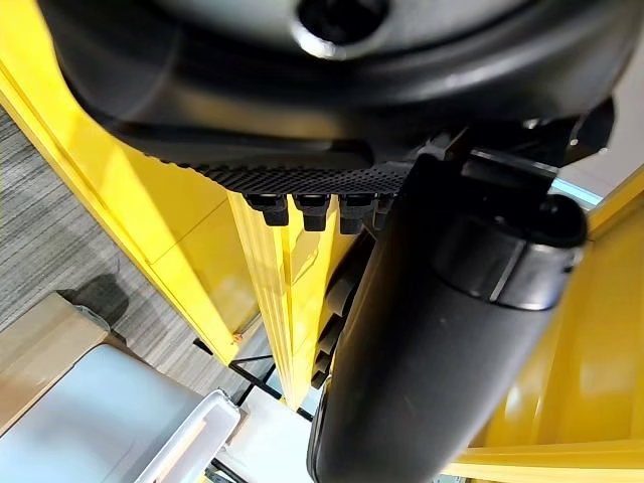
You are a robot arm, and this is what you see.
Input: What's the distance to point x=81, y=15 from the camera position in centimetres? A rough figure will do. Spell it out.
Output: four centimetres
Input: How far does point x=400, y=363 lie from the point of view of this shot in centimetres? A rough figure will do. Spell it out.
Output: six centimetres
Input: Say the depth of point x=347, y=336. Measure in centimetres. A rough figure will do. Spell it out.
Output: seven centimetres
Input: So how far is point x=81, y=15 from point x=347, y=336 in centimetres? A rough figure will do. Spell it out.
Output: seven centimetres
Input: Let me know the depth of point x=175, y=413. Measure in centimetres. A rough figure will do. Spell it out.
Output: fifty-seven centimetres
